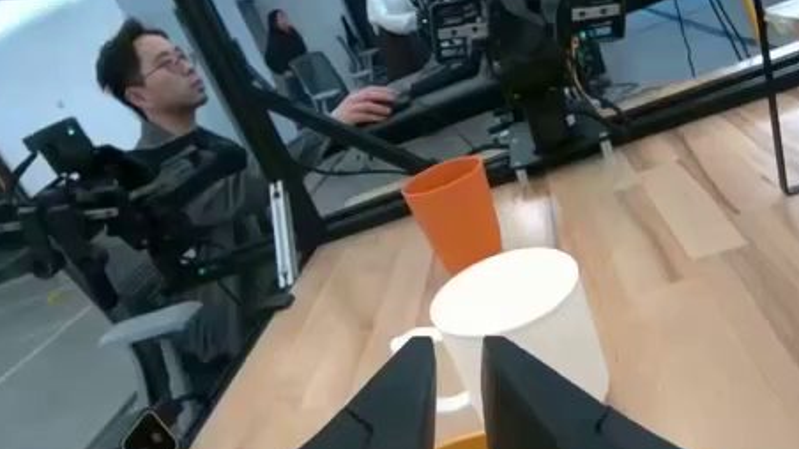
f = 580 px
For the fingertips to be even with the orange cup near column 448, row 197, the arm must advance 39 centimeters.
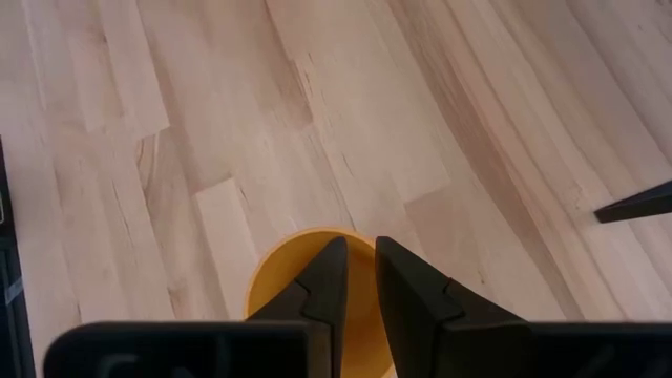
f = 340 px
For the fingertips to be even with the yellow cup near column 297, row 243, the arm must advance 7 centimeters.
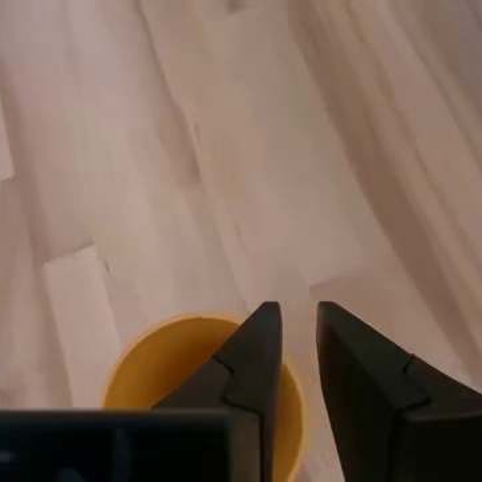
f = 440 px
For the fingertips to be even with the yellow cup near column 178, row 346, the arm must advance 9 centimeters.
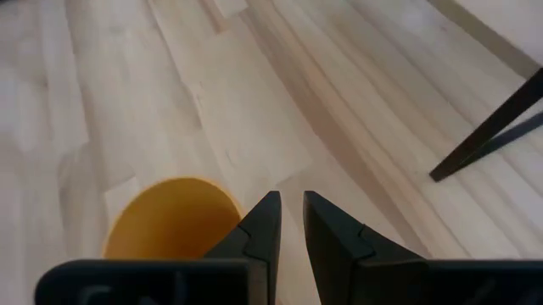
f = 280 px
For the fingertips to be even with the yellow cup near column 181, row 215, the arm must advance 8 centimeters.
